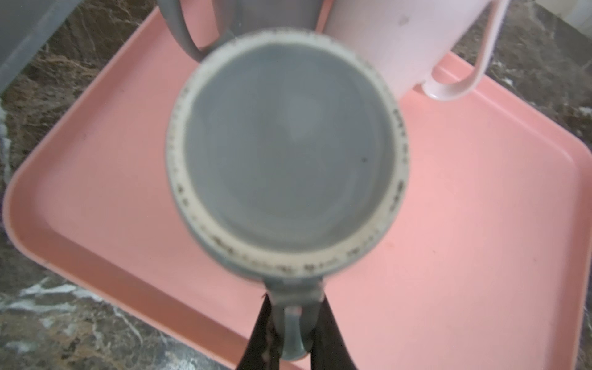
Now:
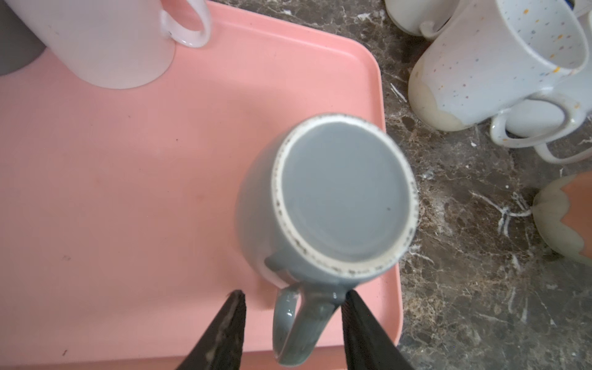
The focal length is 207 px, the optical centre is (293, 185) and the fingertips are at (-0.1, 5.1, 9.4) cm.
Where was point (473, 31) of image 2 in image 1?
out of view
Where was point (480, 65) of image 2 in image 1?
out of view
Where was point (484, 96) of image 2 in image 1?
out of view
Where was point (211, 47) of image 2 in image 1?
[443, 102]
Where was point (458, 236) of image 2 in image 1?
out of view
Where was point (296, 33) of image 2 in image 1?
[519, 111]
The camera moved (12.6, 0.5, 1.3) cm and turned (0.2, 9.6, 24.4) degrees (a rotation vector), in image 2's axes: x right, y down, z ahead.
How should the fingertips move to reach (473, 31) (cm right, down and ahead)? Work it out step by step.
Same point in image 1: out of view, so can't triangulate
Depth ~ 15.6 cm
Right of the camera ~ 13.6 cm
Down from the camera ~ -10.9 cm
From the fingertips = (right, down, depth) - fingertips = (13.6, -10.9, 15.6) - (-0.1, 5.1, 9.4) = (13.7, -16.0, 6.2) cm
Between the fingers? no
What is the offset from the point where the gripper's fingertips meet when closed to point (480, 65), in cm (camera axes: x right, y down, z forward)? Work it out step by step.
Same point in image 1: out of view, so can't triangulate
Depth ~ 15.7 cm
Right of the camera ~ 14.2 cm
Down from the camera ~ -8.5 cm
From the fingertips = (right, down, depth) - fingertips = (14.2, -8.5, 15.7) - (-0.1, 5.1, 9.4) = (14.3, -13.6, 6.3) cm
Between the fingers? no
